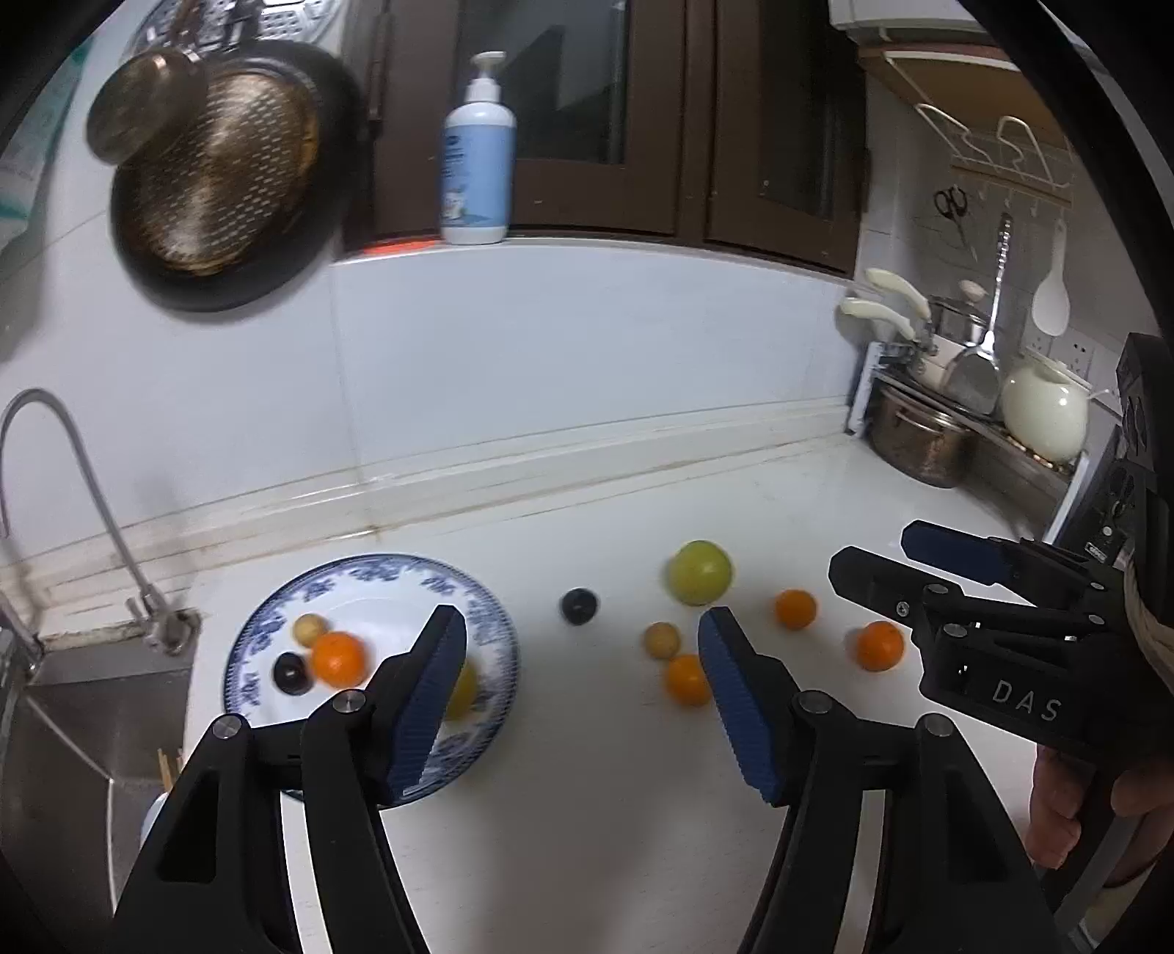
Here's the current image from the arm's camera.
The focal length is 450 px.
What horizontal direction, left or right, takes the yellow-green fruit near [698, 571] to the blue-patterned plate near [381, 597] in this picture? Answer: Left
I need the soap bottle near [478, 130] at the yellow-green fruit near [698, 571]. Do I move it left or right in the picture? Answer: Right
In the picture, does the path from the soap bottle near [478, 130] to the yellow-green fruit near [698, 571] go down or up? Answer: Down
